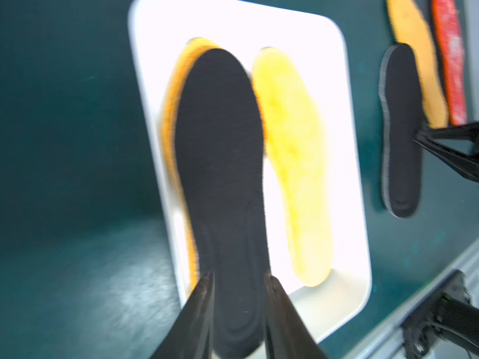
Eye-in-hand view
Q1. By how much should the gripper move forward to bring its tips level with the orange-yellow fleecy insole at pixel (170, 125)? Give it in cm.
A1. ~8.7 centimeters

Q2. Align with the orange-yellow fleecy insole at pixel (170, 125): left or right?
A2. Left

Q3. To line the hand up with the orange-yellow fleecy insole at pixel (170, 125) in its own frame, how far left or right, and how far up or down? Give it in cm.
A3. Left by 5.3 centimeters, then up by 5.1 centimeters

